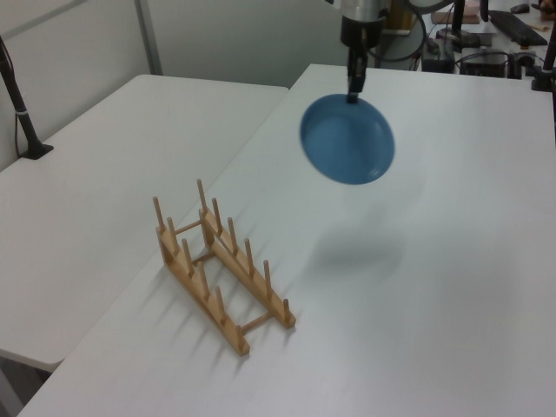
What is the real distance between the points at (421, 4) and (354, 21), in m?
0.176
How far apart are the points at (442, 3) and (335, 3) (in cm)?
21.3
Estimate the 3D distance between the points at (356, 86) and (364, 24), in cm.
11.4
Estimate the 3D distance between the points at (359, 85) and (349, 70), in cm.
3.3
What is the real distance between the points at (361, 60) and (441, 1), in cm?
20.6
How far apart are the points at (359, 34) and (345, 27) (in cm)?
3.0
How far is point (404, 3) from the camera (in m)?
0.807
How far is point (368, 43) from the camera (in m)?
0.949
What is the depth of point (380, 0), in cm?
89.1
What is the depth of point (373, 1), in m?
0.888
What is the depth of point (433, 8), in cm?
80.2
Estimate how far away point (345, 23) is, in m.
0.943
